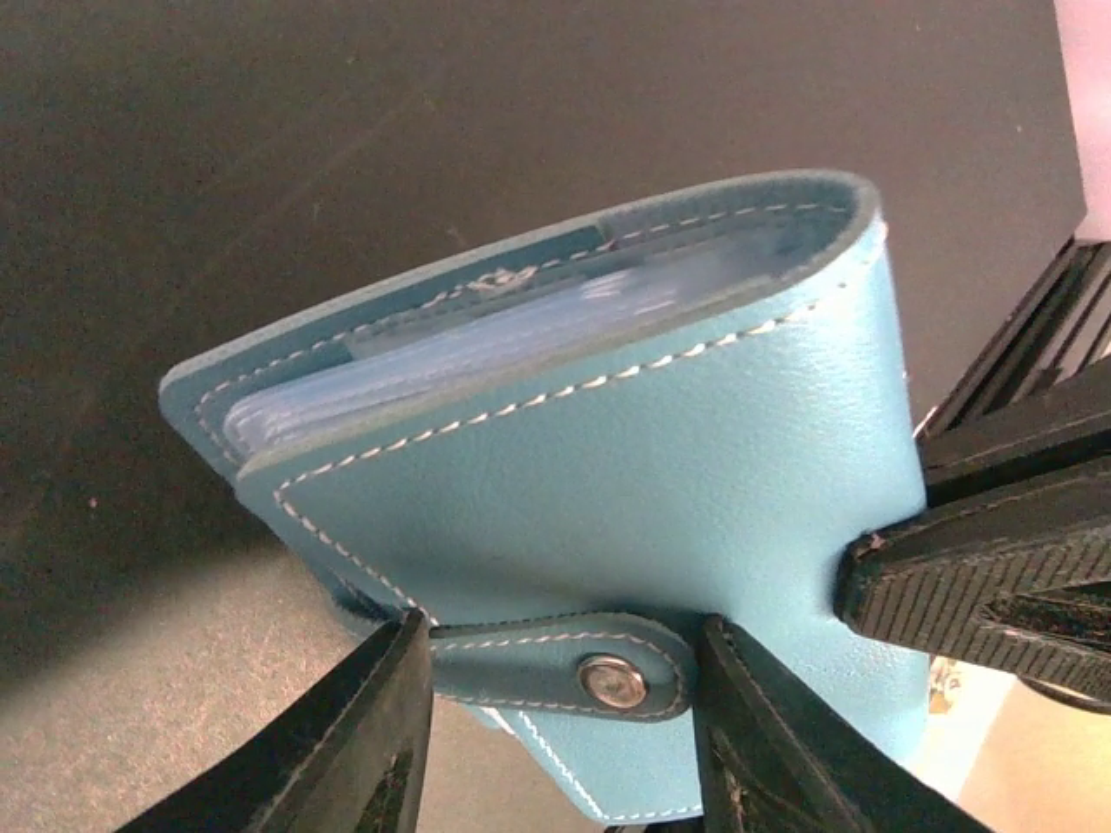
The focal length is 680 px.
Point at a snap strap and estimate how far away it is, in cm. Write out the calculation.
Pixel: (504, 665)
Edge pixels: (432, 652), (694, 672)
Span in pixels = √((694 - 432)² + (672 - 652)²) = 263 px
Physical span ≈ 3.5 cm
Depth = focal length × physical span / span in pixels = 680 × 3.5 / 263 = 9.0 cm
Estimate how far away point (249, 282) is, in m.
0.136
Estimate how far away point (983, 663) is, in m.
0.091
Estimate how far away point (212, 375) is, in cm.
8.6
